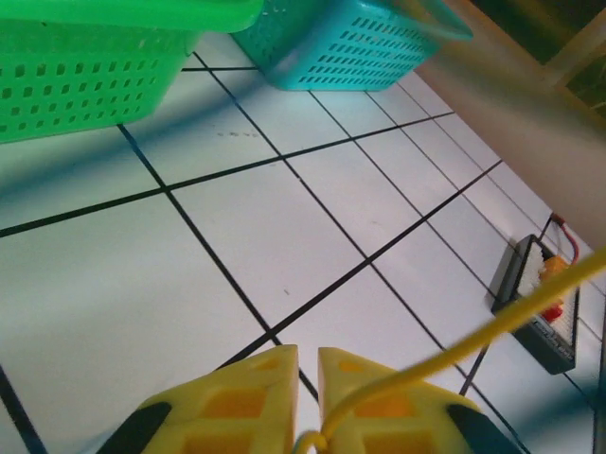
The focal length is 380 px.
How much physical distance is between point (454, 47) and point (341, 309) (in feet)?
1.81

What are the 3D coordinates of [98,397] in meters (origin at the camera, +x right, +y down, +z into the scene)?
(-0.076, 0.063, 0.139)

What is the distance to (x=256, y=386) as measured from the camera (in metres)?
0.07

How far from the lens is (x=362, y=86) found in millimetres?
413

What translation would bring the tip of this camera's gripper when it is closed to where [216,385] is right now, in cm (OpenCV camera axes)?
(-1.8, -0.4, -2.3)

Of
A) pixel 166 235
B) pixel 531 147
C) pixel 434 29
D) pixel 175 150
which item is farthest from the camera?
pixel 531 147

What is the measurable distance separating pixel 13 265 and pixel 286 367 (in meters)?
0.14

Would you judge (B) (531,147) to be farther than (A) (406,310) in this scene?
Yes

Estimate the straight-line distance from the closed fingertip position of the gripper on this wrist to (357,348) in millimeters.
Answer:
128

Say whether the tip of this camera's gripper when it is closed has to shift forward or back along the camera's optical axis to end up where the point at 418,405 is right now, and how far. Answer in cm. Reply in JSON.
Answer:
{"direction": "back", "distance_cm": 2.9}

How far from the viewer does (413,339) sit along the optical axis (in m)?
0.24

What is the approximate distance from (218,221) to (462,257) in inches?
8.70

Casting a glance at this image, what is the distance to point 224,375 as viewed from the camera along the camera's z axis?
7.5 cm

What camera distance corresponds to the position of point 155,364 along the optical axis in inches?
6.13

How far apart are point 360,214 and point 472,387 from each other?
0.14 meters

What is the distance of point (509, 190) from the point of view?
1.591ft

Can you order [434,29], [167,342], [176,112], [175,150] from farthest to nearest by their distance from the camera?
[434,29]
[176,112]
[175,150]
[167,342]

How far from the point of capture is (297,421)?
0.17 m

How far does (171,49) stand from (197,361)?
14.7 cm

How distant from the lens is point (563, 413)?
27.0cm

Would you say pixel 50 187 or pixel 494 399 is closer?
pixel 50 187

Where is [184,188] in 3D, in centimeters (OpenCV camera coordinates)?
(-6.8, -2.4, 21.8)

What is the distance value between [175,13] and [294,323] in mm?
152

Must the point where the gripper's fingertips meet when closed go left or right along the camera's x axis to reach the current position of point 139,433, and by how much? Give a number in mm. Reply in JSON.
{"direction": "left", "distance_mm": 26}

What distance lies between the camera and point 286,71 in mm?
321

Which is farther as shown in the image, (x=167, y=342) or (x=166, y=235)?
(x=166, y=235)

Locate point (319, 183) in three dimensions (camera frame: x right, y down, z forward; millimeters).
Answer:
(14, -35, 287)
